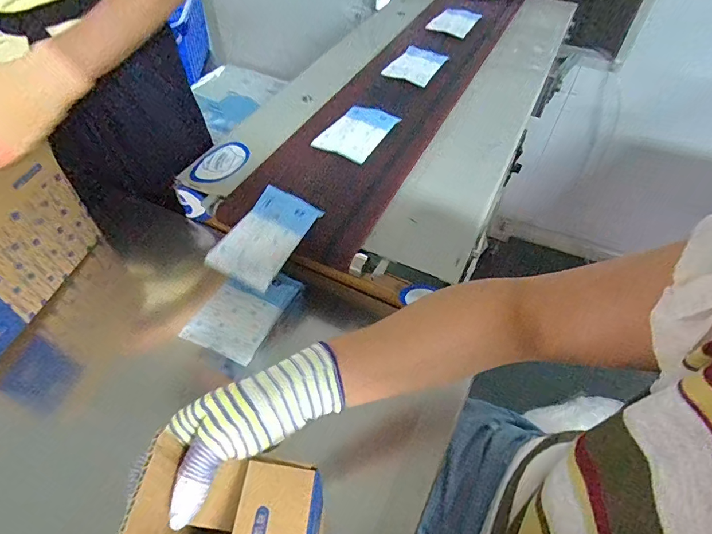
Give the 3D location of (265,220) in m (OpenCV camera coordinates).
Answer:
(-0.113, -0.057, 0.519)

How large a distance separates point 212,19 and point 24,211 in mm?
1354

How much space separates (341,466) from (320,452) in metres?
0.033

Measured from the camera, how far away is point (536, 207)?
5.690 feet

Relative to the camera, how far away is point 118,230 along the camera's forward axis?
2.394 feet

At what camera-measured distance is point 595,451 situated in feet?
0.904

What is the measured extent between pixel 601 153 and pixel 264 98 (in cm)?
114.3

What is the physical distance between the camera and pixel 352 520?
52.9 centimetres

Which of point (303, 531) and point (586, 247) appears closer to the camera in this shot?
point (303, 531)

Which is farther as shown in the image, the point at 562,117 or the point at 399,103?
the point at 562,117

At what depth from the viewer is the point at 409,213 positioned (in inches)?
21.27

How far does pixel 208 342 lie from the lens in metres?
0.473

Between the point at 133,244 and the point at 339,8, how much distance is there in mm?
1009

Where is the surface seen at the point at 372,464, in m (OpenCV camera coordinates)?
(0.022, 0.259, 0.546)

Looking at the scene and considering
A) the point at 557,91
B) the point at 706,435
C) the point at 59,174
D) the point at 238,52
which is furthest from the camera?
the point at 238,52

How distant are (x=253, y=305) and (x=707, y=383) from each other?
42.7 cm

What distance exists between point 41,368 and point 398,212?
511 mm

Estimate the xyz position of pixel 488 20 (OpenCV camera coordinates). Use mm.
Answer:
(356, -663, 1123)

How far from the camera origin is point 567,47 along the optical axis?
1106 millimetres

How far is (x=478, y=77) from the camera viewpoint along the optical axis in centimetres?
139.9

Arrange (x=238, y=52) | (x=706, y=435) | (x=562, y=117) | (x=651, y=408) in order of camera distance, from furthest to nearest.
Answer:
(x=238, y=52), (x=562, y=117), (x=651, y=408), (x=706, y=435)

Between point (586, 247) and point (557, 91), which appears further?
point (586, 247)

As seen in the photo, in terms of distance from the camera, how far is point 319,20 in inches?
53.98
